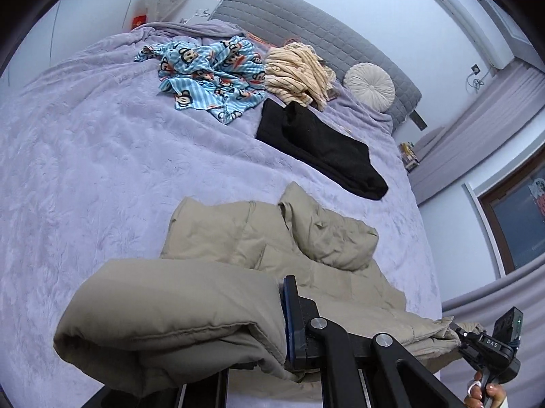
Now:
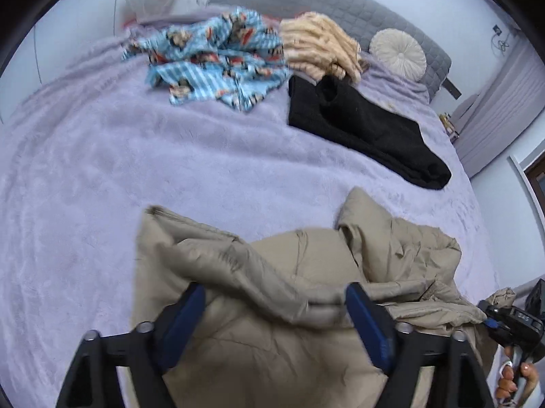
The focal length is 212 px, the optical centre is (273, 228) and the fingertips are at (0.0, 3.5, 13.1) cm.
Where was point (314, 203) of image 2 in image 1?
[264, 190]
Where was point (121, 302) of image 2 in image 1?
[128, 229]
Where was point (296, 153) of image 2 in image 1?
[257, 157]
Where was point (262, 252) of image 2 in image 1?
[226, 209]
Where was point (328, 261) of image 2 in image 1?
[267, 220]
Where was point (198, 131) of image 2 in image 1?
[193, 132]
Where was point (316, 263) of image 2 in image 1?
[259, 220]
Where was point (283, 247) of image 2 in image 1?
[239, 207]
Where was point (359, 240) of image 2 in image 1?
[290, 212]
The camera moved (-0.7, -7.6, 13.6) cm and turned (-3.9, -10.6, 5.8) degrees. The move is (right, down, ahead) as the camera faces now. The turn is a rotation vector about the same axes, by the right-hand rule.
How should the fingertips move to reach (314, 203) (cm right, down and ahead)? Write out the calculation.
Match in image 1: (264, 190)
Lens distortion: small
With the camera's turn undone = (264, 190) rotated by (3.9, 10.6, -5.8) degrees = (299, 174)
Disparity in y = 174 - 203 = -29 px
Pixels from centre = 174 - 228 = -54 px
Depth = (focal length * move down - pixels from centre * move ahead) / disparity = (212 * (-7.6) - (-54) * 13.6) / (-29) = (-1611.2 - (-734.4)) / (-29) = -876.8 / (-29) = 30.2 cm
Right of the camera = (x - centre x) * depth / focal length = (314 - 273) * 30.2 / 212 = 5.8 cm
Down from the camera = (y - centre y) * depth / focal length = (203 - 228) * 30.2 / 212 = -3.6 cm
From the fingertips = (right, down, depth) - fingertips = (5.8, -3.6, 30.2) - (0.0, 3.5, 13.1) = (5.8, -7.1, 17.1) cm
Between the fingers? no
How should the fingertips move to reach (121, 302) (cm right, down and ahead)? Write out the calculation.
Match in image 1: (128, 229)
Lens distortion: too large to triangulate
Depth by eye ~ 17.1 cm
Right of the camera ~ -16.2 cm
Down from the camera ~ 7.9 cm
From the fingertips = (right, down, depth) - fingertips = (-16.2, 7.9, 17.1) - (0.0, 3.5, 13.1) = (-16.2, 4.4, 4.0) cm
Between the fingers? no
